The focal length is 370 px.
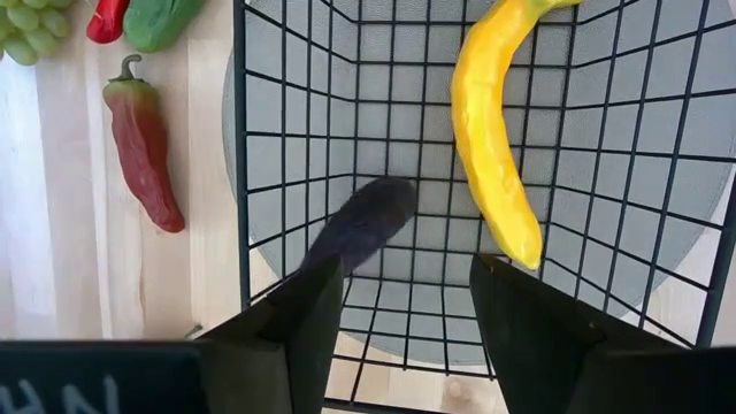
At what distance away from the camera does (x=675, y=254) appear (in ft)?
0.922

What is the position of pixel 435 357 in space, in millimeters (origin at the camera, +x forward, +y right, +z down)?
(306, 52, 122)

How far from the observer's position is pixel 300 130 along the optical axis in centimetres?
30.0

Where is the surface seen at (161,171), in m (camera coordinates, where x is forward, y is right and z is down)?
(0.297, -0.168, -0.030)

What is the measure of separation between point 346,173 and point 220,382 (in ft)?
0.863

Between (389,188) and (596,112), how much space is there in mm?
166

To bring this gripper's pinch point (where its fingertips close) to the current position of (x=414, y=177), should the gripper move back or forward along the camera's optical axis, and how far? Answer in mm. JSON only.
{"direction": "forward", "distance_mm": 182}

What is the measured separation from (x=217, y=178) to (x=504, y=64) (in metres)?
0.236

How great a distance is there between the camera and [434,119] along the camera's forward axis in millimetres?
287

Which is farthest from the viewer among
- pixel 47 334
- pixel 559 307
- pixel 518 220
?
pixel 47 334

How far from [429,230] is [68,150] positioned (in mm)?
319

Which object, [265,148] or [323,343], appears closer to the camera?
[323,343]

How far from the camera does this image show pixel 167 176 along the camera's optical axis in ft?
0.997

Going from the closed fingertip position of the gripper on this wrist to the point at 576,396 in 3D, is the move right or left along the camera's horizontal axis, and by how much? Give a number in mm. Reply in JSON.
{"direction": "right", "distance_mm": 22}

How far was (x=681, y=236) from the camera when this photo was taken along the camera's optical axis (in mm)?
279

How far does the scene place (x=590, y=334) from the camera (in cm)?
6.2

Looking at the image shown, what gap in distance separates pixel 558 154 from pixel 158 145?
0.312 meters

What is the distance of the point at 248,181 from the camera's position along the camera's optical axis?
1.011 feet

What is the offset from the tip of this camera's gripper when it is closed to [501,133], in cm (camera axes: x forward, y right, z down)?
(12.8, 7.3, -6.7)

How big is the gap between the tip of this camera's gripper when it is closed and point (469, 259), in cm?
19.9

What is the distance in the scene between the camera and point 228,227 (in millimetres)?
315

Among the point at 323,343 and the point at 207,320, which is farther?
the point at 207,320

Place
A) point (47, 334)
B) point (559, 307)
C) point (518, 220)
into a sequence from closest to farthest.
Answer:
point (559, 307) < point (518, 220) < point (47, 334)

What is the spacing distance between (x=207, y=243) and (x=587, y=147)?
0.314 m

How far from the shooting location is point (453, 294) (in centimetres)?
30.0

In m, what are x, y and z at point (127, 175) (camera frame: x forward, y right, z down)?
(0.288, -0.191, -0.026)
